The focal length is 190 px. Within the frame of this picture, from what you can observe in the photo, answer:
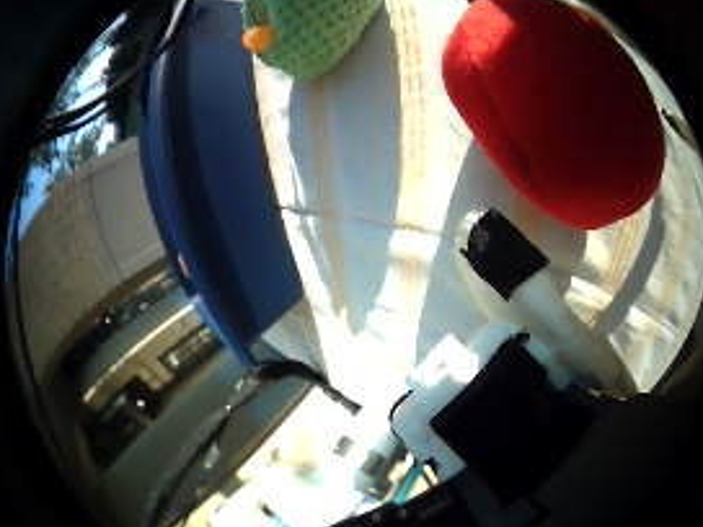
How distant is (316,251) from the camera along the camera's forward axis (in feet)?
0.576

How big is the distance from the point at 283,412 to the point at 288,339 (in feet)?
10.696

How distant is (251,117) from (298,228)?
0.358 feet

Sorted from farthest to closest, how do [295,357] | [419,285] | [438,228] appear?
[295,357] > [419,285] > [438,228]

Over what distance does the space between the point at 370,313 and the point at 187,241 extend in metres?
0.151

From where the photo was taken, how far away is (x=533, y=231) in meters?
0.073

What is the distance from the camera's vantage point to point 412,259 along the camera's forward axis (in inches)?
4.86

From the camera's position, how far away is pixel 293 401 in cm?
267.2

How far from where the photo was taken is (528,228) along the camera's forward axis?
7.5 cm

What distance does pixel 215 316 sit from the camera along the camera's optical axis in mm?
120

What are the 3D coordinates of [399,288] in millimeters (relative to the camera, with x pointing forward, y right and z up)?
(139, 35, -18)

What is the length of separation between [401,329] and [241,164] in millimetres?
189

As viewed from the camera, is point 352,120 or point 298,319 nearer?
point 352,120

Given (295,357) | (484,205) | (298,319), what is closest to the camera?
(484,205)

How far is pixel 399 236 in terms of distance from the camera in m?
0.122

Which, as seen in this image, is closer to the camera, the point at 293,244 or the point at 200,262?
the point at 200,262

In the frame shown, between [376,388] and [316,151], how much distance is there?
0.916ft

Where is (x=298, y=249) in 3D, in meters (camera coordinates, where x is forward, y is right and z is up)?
(0.189, -0.052, 0.014)

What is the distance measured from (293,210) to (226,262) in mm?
71

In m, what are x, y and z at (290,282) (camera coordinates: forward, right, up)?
(0.193, -0.061, -0.019)

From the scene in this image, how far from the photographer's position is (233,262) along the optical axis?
0.456ft

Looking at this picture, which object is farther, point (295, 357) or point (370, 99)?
point (295, 357)

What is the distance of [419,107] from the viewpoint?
0.081 metres
